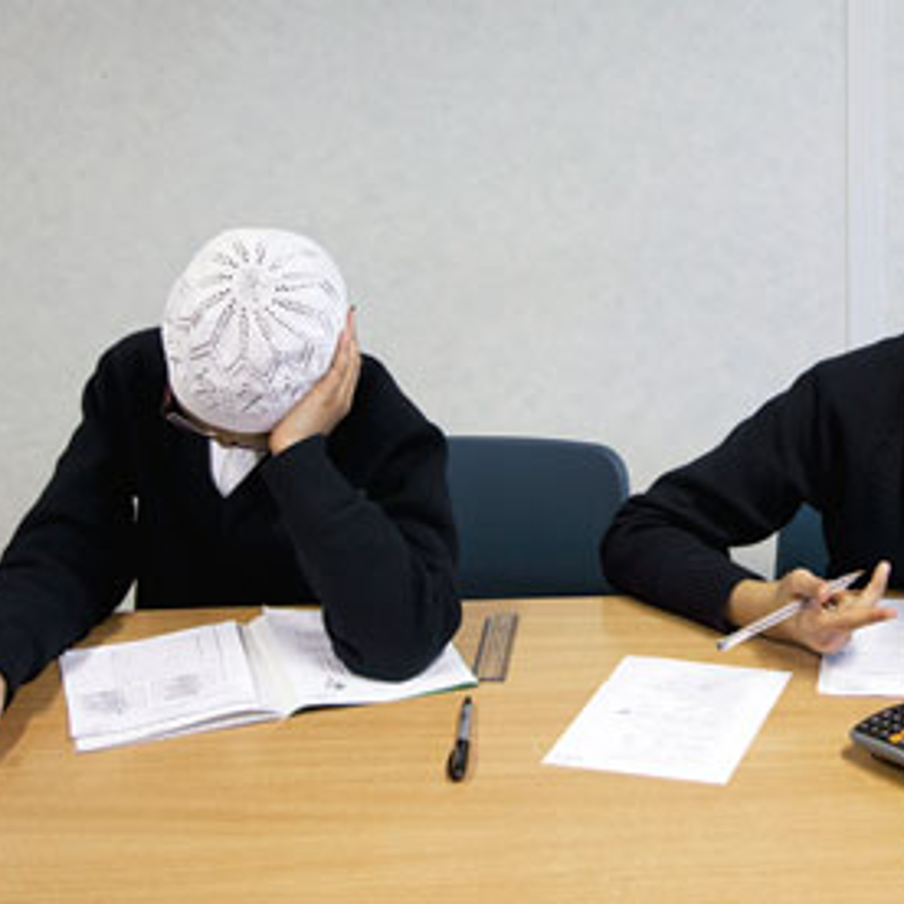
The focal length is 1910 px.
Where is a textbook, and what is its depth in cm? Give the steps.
Pixel: (224, 679)
Edges: (67, 692), (460, 659)
Size in pixels = √((460 - 67)² + (692 - 659)²) = 394 px
Physical size ≈ 36.7 cm
Distance from the camera = focal length · physical size / size in pixels = 1910 · 36.7 / 394 = 177.9 cm
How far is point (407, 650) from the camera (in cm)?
176.5
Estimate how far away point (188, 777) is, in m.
1.61
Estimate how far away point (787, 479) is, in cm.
197.7
